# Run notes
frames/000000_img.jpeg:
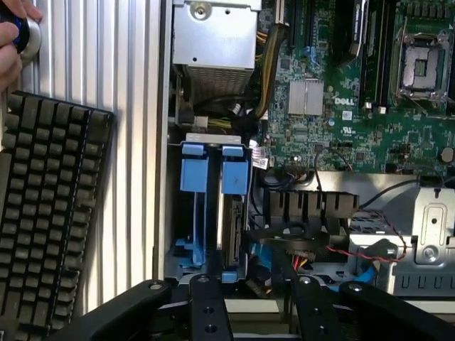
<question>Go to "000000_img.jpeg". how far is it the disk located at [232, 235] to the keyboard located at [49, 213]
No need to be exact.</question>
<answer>250 millimetres.</answer>
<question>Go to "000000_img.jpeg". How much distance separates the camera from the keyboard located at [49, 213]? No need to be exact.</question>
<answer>346 millimetres.</answer>
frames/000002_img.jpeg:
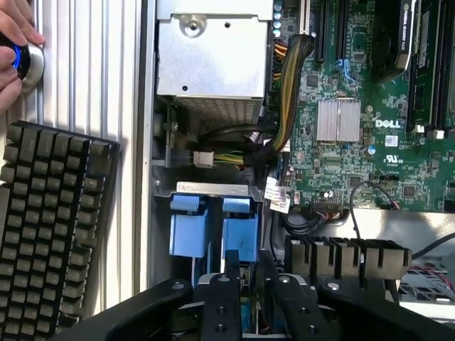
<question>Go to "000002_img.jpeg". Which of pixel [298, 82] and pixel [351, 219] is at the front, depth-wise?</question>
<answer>Pixel [298, 82].</answer>
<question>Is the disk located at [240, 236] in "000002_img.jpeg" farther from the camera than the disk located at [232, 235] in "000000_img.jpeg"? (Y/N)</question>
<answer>N.</answer>
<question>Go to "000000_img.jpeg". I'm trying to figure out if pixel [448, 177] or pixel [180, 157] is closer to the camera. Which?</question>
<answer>Pixel [180, 157].</answer>
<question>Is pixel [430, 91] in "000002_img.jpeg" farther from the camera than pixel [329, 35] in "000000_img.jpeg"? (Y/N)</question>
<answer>N.</answer>
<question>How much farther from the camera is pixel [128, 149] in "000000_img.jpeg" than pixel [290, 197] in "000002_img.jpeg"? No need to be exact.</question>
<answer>75 millimetres.</answer>
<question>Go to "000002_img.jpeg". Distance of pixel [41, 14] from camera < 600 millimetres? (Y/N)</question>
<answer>Y.</answer>
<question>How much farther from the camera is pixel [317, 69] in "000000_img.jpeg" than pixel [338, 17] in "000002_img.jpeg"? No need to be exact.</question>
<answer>68 millimetres.</answer>
